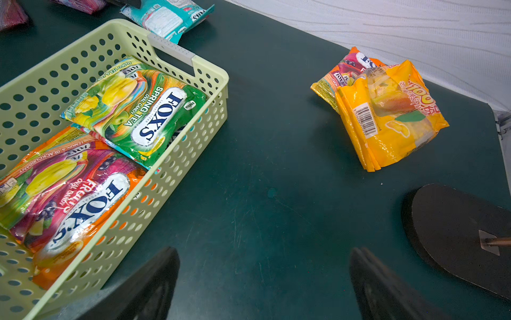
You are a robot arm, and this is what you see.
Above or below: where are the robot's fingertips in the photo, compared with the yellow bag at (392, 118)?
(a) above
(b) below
b
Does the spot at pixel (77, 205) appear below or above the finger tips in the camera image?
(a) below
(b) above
b
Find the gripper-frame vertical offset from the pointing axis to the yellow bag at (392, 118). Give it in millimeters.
12 mm up.
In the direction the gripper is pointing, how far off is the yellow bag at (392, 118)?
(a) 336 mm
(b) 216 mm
b
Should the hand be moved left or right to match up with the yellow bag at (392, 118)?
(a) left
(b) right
b
